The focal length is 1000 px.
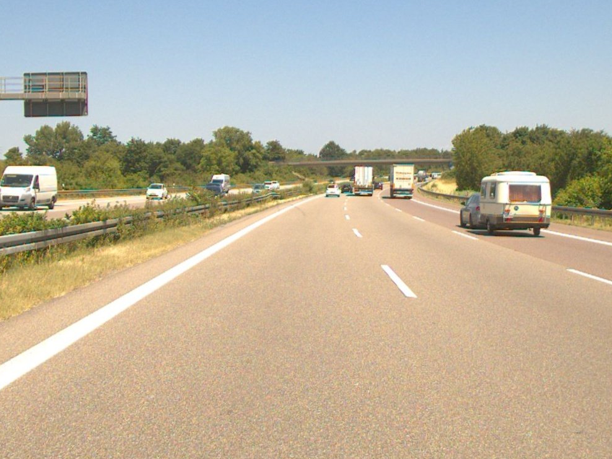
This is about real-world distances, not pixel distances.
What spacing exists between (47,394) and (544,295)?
9233 mm

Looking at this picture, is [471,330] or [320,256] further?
[320,256]

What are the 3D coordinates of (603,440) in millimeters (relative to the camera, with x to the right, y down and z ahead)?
(1841, 1248, 6234)

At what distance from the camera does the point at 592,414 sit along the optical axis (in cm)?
702

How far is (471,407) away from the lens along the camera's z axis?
23.4 ft

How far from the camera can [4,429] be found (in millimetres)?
6411

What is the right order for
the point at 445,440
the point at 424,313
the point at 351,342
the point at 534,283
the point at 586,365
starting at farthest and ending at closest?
the point at 534,283 → the point at 424,313 → the point at 351,342 → the point at 586,365 → the point at 445,440

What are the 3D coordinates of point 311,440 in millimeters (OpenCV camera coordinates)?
(37, 1220, 6156)

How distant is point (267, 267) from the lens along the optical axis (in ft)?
62.6

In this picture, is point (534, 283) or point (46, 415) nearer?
point (46, 415)

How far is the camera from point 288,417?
22.2 feet

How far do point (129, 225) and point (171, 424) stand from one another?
2022 centimetres

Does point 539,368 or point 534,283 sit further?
point 534,283

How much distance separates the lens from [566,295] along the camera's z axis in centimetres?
1501

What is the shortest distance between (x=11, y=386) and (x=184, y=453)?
2345 millimetres

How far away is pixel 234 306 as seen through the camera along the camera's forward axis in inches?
509

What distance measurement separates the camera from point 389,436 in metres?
6.23

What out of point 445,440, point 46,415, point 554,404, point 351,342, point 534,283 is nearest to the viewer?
point 445,440

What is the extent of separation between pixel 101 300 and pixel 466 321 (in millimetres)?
4892

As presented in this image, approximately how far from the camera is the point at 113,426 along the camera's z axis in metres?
6.45

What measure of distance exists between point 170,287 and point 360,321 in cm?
467

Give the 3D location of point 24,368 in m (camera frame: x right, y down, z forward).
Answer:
(-2.34, 1.10, 8.42)

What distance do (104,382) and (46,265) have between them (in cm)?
908
